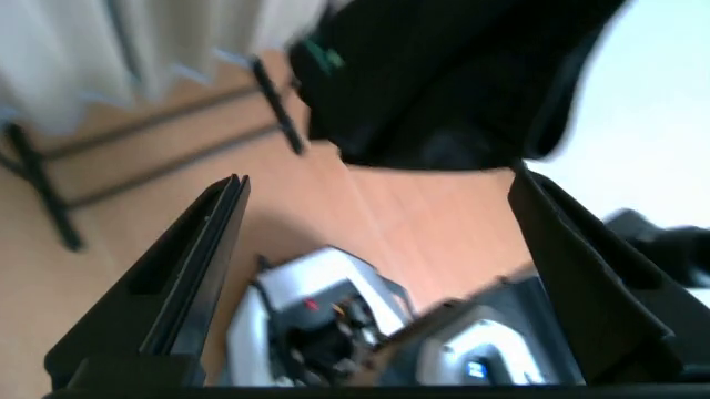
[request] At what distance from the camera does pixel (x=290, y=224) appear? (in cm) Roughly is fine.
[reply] 130 centimeters
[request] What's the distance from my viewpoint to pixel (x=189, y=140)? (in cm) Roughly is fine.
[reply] 123 centimeters
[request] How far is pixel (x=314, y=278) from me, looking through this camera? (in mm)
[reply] 1044 millimeters
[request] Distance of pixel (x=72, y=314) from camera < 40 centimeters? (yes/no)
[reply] no
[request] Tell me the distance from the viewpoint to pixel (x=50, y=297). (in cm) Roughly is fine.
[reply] 100 centimeters
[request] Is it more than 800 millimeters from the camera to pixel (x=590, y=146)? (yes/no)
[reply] yes
